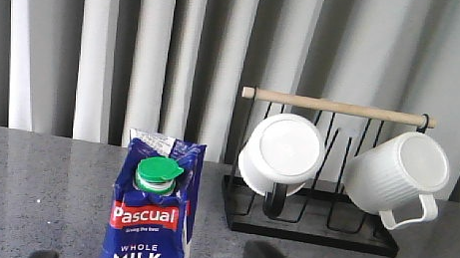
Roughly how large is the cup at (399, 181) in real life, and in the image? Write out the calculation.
Actual size ≈ 9.9 cm
Opposite edges: (382, 145), (419, 222)
Apparent size = √((419 − 382)² + (222 − 145)²) = 85 px
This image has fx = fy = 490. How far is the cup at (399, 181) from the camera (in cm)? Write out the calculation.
Depth = focal length × actual size ÷ apparent size = 490 × 9.9 ÷ 85 = 57.1 cm
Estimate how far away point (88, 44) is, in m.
0.747
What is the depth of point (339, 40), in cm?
74.3
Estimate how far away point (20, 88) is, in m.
0.784
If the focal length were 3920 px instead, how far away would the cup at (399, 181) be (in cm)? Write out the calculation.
Depth = focal length × actual size ÷ apparent size = 3920 × 9.9 ÷ 85 = 456.6 cm
